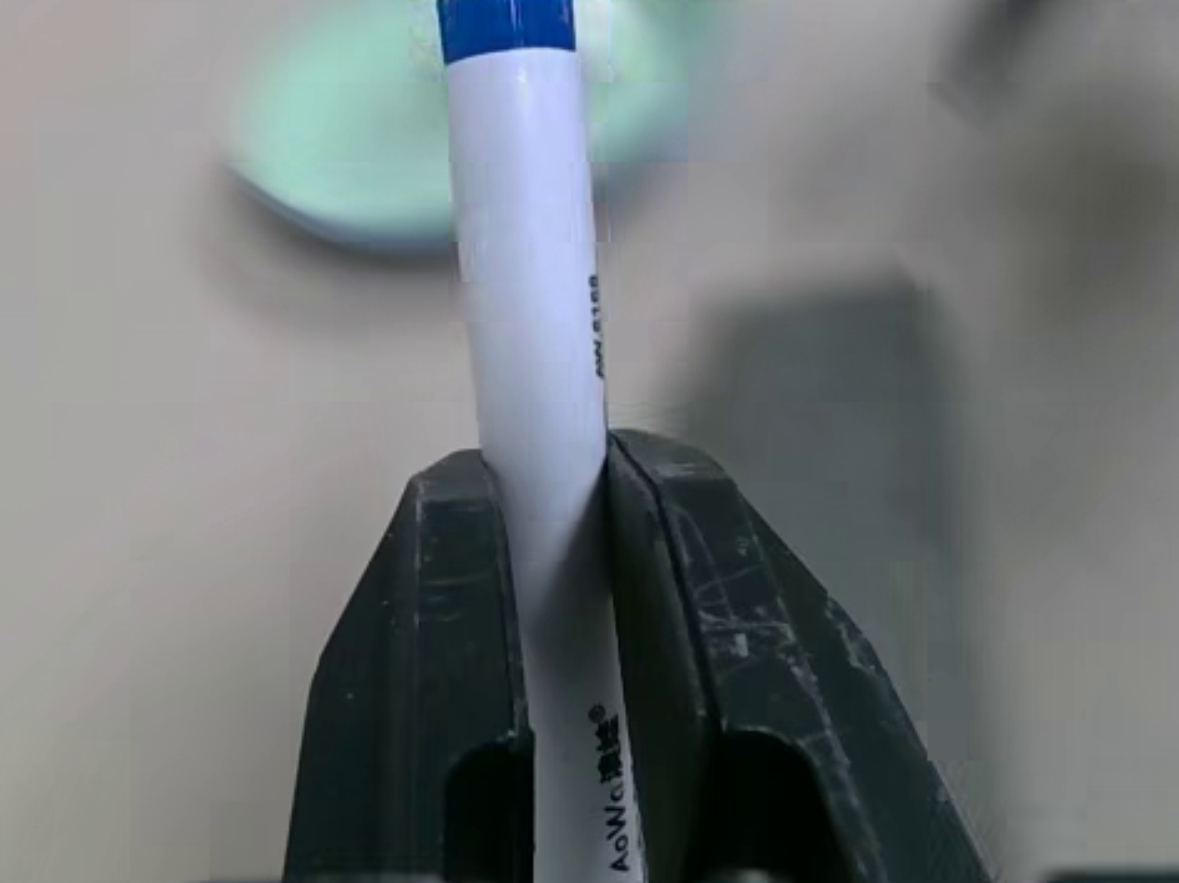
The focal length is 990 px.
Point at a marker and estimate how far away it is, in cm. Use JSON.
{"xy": [529, 335], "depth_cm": 9.4}
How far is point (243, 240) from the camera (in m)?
0.37
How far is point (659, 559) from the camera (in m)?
0.07
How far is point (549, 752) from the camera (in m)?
0.10
